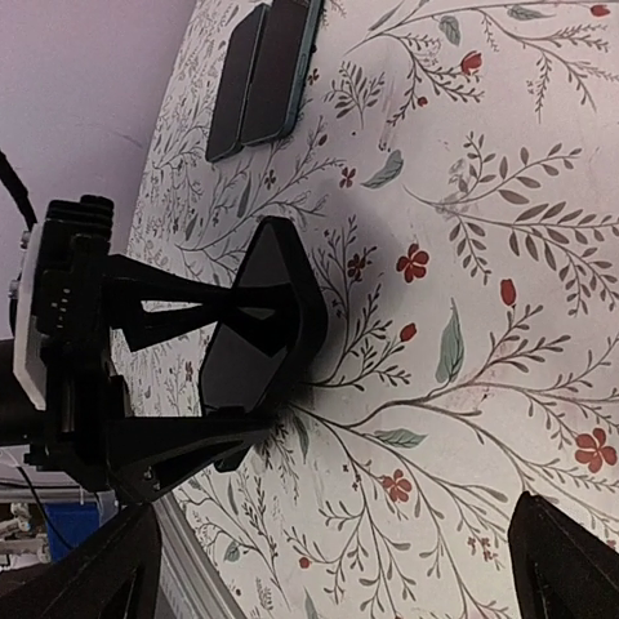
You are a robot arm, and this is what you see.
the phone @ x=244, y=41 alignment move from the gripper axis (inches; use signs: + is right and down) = [-2.9, -6.2]
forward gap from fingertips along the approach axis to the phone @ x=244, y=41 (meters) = 0.345
